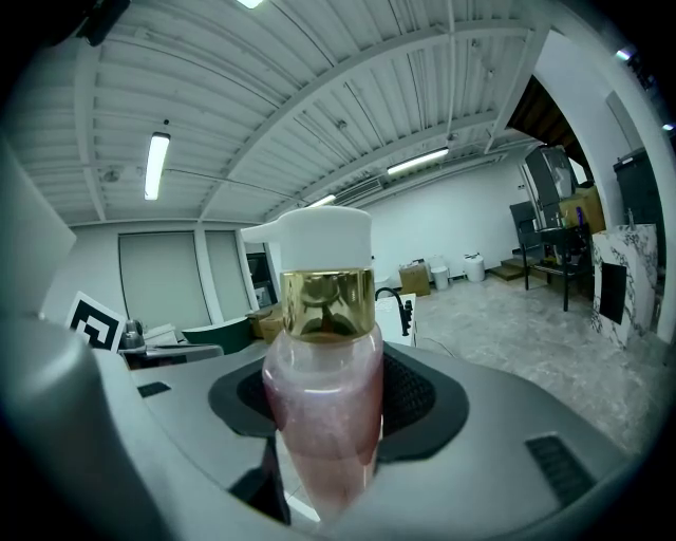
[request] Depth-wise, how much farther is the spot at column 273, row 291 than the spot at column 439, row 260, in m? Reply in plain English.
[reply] Looks like 0.90m.
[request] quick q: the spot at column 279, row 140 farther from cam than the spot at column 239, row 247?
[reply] no
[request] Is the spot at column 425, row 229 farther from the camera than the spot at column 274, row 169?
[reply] yes
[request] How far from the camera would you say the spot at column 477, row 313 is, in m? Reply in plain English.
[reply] I'd say 1.64m.
